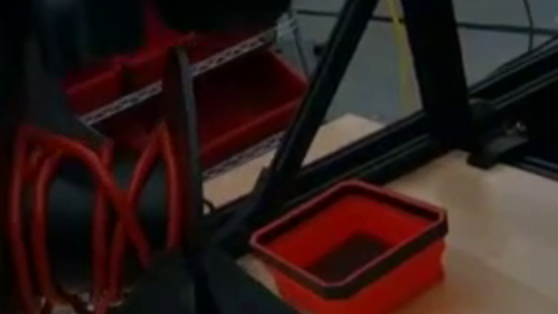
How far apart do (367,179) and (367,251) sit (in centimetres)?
12.1

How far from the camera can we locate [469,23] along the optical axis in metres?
3.423

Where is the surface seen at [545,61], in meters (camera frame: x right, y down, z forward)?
(0.286, -0.105, 0.783)

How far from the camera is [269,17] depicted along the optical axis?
21.1cm

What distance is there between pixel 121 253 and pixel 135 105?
6.213ft

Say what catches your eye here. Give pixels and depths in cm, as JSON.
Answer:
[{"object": "black spool", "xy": [81, 235], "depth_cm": 12.3}]

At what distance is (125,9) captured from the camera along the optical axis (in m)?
0.173

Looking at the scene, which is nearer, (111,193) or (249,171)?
(111,193)

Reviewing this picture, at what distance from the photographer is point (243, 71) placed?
224.2 cm

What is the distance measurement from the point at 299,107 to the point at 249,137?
145.5 centimetres

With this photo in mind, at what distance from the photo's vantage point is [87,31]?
0.113 meters

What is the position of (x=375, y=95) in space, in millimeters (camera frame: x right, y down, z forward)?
(387, -260, 2877)

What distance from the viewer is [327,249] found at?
0.566 metres

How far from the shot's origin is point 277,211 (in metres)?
0.632

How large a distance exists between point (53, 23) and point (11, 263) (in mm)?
45

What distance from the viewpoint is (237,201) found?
0.674 metres

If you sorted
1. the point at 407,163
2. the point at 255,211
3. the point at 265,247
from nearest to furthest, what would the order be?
1. the point at 265,247
2. the point at 255,211
3. the point at 407,163

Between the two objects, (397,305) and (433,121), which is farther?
(433,121)
